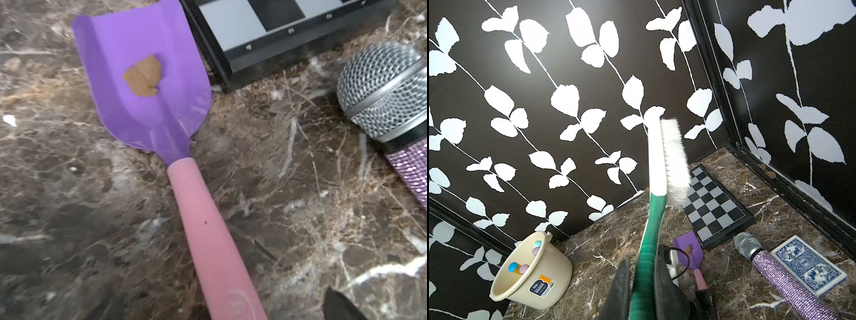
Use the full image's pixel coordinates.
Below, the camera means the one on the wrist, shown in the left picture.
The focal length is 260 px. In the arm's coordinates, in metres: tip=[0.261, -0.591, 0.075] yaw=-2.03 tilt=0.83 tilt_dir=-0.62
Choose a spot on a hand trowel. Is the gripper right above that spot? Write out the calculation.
Hand trowel: pixel (216, 252)
Where the gripper would land: (209, 293)
Error right in the picture ≈ 0.003 m
Error up in the picture ≈ 0.016 m
Picture right, in the arm's axes = (cos(yaw), sin(yaw)) = (cos(-2.03), sin(-2.03)) = (-0.443, -0.896)
Picture up, in the arm's axes = (-sin(yaw), cos(yaw)) = (0.896, -0.443)
Move = error right × picture right + error up × picture up = 0.003 × (-0.443, -0.896) + 0.016 × (0.896, -0.443) = (0.013, -0.010) m
Target = tip + move = (0.261, -0.591) + (0.013, -0.010) = (0.274, -0.601) m
Length of the move = √(0.013² + (-0.010)²) = 0.016 m
Lined up (within 0.02 m)? 0.016 < 0.02, so yes
